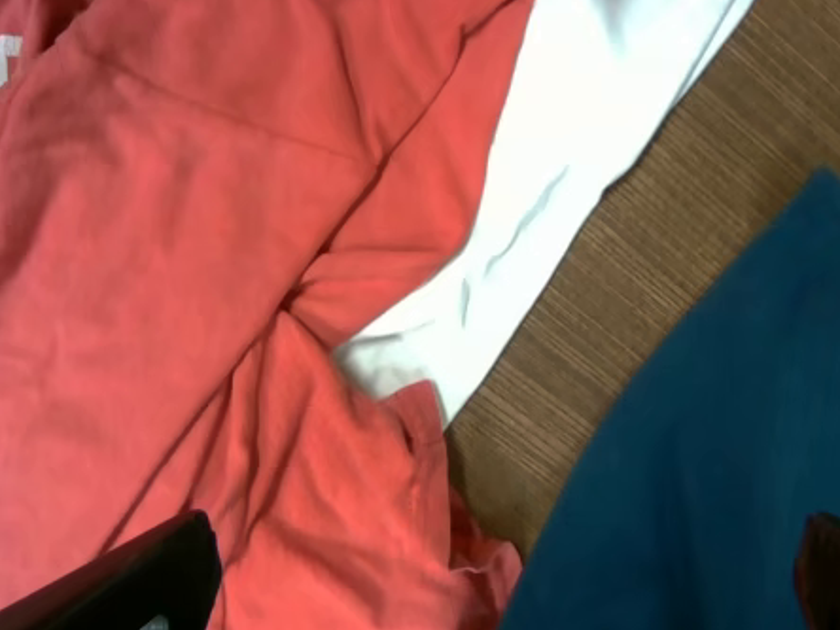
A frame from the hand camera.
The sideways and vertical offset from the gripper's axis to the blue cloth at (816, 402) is 13.4 centimeters right and 7.5 centimeters down.
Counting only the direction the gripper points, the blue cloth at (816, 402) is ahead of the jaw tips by 15.3 centimeters.
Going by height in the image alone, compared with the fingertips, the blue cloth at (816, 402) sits higher.
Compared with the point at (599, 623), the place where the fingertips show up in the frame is higher.
